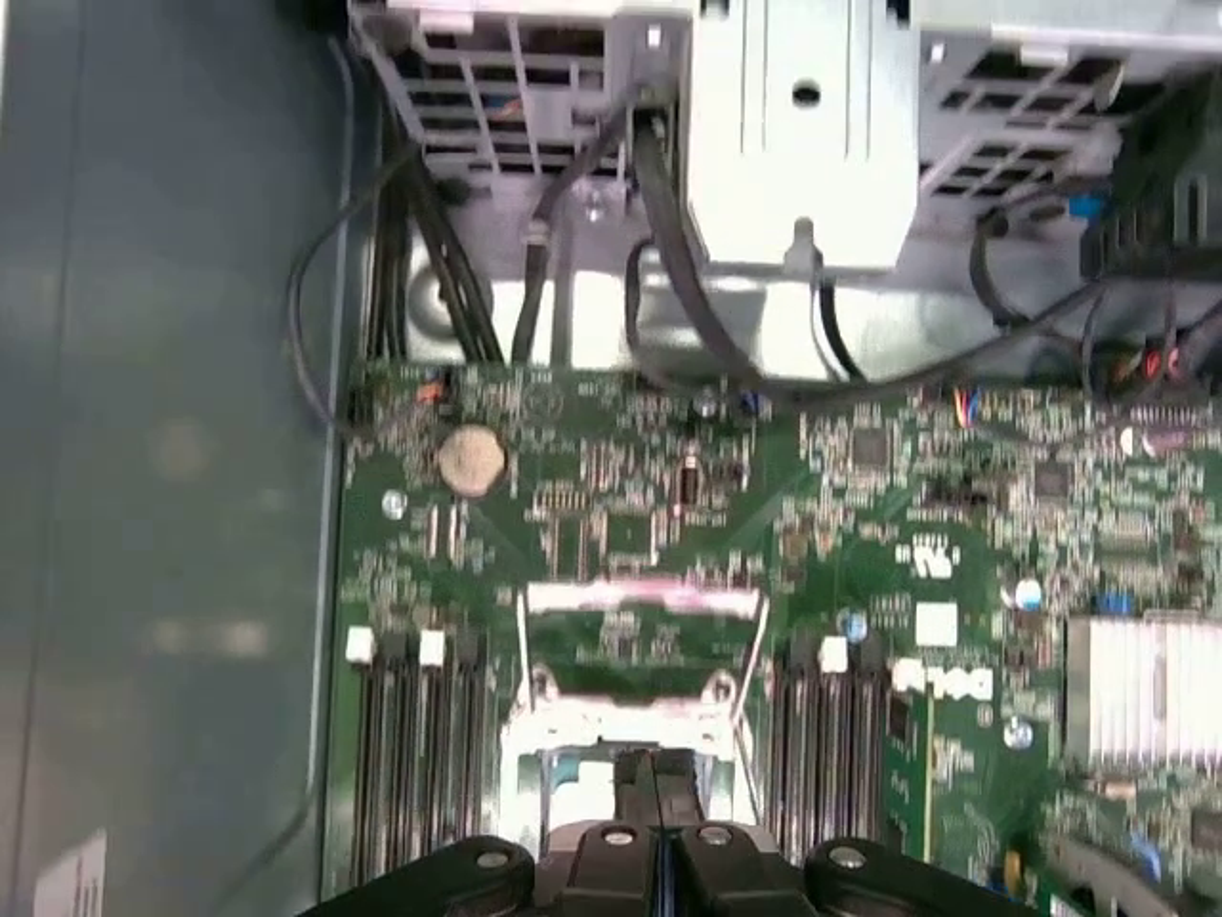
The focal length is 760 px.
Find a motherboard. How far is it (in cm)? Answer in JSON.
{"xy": [919, 619], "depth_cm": 23.5}
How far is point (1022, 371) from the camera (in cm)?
25.3
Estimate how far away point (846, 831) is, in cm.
22.9
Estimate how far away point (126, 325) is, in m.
0.13
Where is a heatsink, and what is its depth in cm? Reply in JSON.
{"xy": [1142, 679], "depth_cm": 22.6}
